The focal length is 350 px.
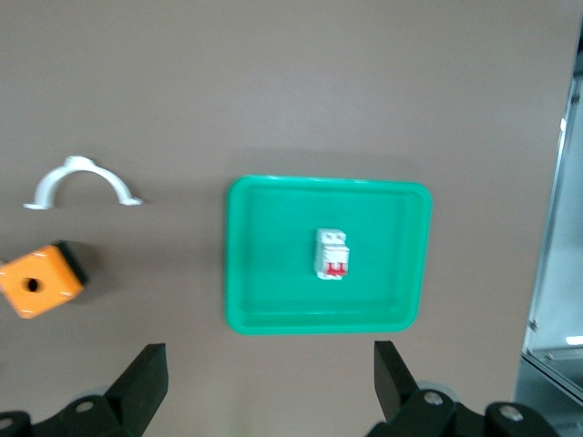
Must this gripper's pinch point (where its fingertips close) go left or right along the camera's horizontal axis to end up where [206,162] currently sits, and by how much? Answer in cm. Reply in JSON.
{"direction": "left", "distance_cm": 12.4}

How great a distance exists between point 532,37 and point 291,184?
0.466 metres

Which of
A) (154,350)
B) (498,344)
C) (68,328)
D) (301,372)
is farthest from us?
(498,344)

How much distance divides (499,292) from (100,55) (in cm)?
78.2

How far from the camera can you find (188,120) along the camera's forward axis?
1.729ft

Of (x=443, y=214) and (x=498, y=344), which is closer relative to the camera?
(x=443, y=214)

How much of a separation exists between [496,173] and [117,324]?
27.47 inches

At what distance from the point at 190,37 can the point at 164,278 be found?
0.369 metres

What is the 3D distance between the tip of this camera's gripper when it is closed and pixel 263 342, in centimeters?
48.5

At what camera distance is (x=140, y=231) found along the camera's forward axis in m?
0.551

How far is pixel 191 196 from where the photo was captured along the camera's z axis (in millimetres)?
551

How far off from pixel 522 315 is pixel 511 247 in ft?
0.487

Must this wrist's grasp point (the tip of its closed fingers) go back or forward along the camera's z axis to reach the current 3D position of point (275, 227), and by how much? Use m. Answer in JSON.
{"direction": "forward", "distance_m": 0.416}

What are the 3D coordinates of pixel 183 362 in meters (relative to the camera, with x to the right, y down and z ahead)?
(-0.191, 0.247, 0.607)

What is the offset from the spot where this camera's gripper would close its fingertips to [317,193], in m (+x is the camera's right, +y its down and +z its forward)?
(0.050, -0.103, 0.414)

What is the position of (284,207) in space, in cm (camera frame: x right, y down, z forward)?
(-1.5, -2.1, 57.5)

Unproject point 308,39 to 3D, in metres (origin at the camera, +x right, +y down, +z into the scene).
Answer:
(0.022, -0.271, 0.527)

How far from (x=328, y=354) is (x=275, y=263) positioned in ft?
0.668

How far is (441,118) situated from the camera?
0.582 metres

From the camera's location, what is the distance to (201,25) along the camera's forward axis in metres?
0.503

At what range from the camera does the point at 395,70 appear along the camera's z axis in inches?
21.83

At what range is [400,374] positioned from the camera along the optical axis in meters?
0.119

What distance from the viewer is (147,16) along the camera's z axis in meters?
0.491

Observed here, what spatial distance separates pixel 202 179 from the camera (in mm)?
548

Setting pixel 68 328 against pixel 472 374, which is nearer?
pixel 68 328

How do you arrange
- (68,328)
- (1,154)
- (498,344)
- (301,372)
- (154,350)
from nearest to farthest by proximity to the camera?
(154,350)
(1,154)
(68,328)
(301,372)
(498,344)

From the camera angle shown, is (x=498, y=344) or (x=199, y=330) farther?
(x=498, y=344)
